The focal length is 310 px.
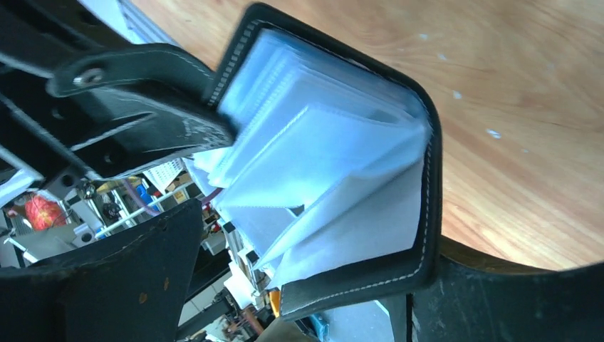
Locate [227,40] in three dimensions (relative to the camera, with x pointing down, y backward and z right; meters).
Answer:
(-0.138, -0.327, -0.077)

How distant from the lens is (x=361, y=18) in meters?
0.179

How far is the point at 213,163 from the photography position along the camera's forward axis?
136 mm

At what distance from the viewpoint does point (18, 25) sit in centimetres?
11.4

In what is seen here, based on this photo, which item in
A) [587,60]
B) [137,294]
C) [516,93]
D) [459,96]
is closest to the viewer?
[137,294]

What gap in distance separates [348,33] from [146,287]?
17.6cm

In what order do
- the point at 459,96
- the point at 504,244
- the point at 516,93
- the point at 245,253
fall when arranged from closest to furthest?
the point at 516,93 → the point at 459,96 → the point at 504,244 → the point at 245,253

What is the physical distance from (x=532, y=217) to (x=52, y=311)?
0.649ft

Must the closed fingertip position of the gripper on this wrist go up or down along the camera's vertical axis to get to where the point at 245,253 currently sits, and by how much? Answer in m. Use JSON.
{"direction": "down", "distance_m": 0.212}

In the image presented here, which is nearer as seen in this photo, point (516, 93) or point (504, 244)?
point (516, 93)

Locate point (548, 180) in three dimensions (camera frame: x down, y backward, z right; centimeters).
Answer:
(0.5, -14.3, 11.8)

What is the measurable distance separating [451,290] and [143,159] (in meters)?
0.144

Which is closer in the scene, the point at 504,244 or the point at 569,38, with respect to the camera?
the point at 569,38

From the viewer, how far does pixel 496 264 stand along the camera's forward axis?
70mm

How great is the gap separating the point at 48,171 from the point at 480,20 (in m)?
0.210

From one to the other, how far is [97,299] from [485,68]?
16.9 centimetres

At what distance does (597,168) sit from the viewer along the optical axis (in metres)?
0.126

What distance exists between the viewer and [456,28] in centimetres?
14.1

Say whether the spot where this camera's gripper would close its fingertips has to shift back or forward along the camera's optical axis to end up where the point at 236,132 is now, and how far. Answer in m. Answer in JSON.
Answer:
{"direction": "back", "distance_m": 0.025}

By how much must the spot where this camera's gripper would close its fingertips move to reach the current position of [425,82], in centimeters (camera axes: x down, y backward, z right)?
(-6.6, -1.8, 7.6)

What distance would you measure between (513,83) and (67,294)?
17.2cm

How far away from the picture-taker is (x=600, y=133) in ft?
0.391

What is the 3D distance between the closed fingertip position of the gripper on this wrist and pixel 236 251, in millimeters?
824

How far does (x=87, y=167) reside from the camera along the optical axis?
0.485 ft

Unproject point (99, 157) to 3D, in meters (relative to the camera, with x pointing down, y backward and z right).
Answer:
(-0.006, -0.150, -0.098)

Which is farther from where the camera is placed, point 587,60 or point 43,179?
point 43,179

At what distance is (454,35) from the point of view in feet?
0.469
